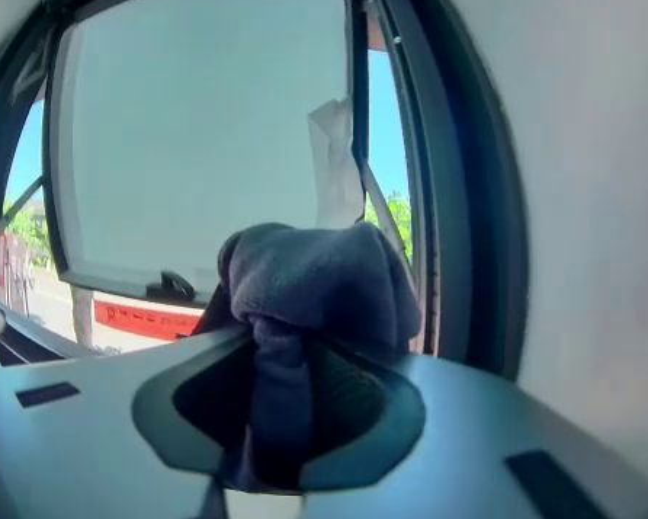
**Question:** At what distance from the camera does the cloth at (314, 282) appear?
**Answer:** Approximately 8.6cm

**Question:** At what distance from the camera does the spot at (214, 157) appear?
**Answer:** Approximately 36.2cm

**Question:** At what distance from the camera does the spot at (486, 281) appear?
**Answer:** Approximately 14.4cm

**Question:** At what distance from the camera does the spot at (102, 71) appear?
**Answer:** Approximately 23.8cm

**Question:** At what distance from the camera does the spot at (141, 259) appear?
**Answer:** Approximately 41.2cm

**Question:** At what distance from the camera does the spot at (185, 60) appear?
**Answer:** Approximately 27.9cm

